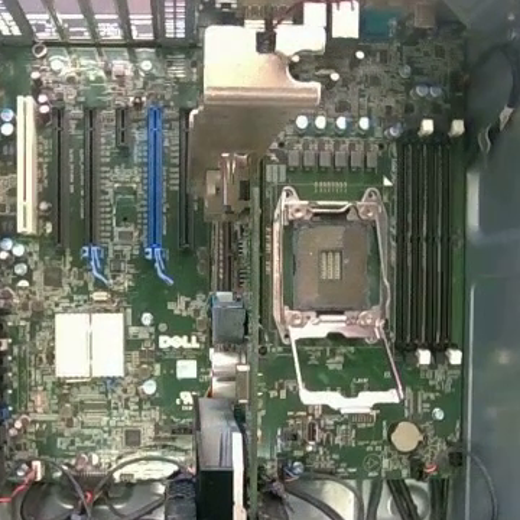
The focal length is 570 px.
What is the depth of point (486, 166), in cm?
35.9
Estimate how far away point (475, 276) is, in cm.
36.9
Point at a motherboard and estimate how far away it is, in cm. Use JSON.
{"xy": [143, 302], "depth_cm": 37.3}
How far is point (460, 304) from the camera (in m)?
0.377
